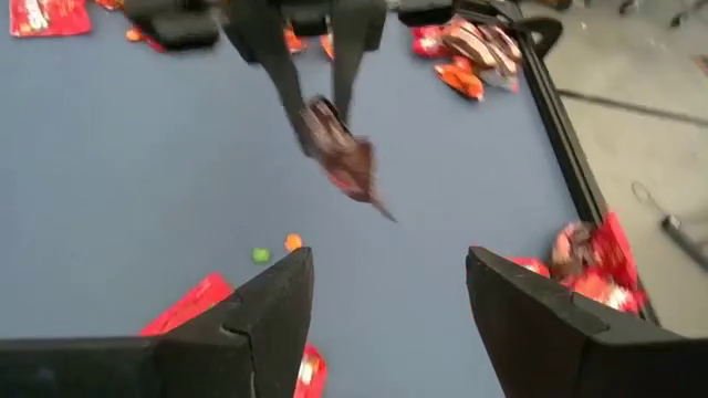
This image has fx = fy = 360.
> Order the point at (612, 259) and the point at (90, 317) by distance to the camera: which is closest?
the point at (90, 317)
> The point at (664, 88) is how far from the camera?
97.4 inches
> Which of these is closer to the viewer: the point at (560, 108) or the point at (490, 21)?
the point at (560, 108)
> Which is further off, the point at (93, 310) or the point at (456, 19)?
the point at (456, 19)
